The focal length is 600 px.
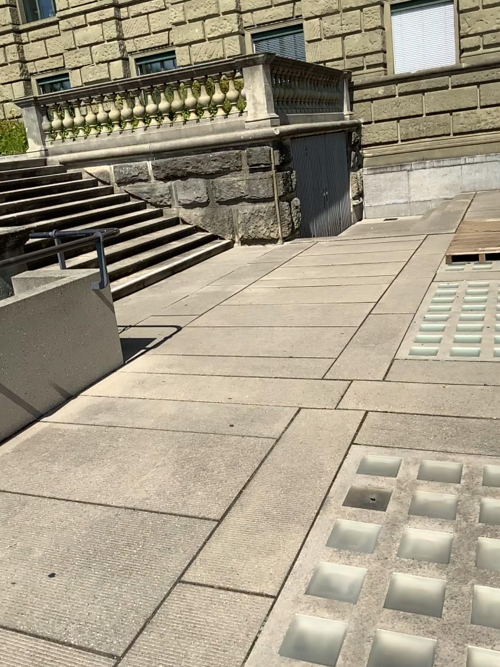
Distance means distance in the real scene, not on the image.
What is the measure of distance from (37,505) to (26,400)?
3.54 ft

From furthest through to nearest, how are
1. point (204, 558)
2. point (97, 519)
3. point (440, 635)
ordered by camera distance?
point (97, 519) → point (204, 558) → point (440, 635)

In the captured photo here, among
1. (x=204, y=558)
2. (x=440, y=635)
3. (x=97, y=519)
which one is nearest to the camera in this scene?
(x=440, y=635)

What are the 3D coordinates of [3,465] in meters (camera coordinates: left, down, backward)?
(1.35, 0.72, -3.33)

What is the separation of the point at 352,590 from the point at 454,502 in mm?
650

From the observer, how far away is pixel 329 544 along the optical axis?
2320mm

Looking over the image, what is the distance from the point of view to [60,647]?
201 cm

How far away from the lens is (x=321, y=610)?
2.01 metres

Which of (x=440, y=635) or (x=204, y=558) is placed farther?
(x=204, y=558)

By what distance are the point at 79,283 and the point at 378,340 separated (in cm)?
222

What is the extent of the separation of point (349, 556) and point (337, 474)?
58 centimetres

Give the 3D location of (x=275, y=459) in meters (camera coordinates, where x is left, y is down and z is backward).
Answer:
(-0.13, 0.63, -3.01)

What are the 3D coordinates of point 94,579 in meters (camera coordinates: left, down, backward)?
(0.59, 0.93, -2.31)

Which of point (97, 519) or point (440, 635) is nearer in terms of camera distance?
point (440, 635)

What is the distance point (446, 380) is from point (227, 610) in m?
2.16

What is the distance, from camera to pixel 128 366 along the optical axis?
15.1 ft

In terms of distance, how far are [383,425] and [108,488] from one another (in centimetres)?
144

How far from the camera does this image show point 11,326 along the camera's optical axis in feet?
12.1

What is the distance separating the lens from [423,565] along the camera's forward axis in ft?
7.12

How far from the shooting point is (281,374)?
410cm

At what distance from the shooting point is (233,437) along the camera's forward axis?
3311 millimetres

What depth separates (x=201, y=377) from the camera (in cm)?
422
